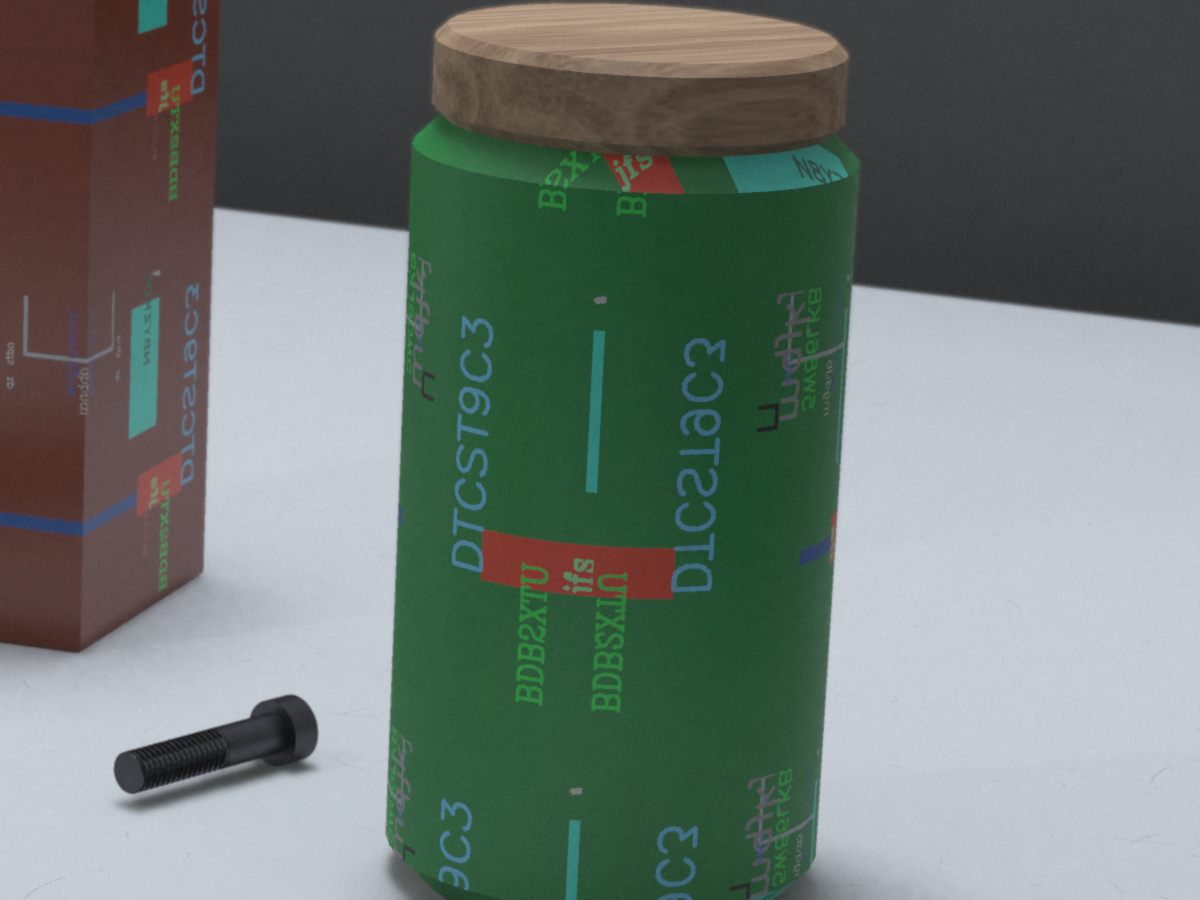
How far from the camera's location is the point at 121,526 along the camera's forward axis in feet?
2.906

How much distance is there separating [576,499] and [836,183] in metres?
0.067

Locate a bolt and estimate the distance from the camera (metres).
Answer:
[224, 746], 0.795 metres

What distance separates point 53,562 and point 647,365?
0.206 meters

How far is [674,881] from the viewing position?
2.381 feet

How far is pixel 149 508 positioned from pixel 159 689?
58mm

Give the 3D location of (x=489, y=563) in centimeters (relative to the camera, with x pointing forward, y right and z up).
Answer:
(71.7, -1.8, -1.8)

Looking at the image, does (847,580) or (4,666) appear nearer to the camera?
(4,666)

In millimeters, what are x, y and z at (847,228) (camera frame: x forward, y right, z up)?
(723, 41, 36)

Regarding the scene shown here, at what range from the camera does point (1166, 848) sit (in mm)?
789

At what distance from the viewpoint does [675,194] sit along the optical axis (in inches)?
27.43

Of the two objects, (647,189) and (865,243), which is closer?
(647,189)

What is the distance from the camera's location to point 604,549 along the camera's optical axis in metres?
0.710

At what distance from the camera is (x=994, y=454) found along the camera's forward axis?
107.4 cm

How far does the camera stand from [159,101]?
87.9 cm

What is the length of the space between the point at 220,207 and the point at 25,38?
545 mm

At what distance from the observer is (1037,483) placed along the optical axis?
104.8 cm
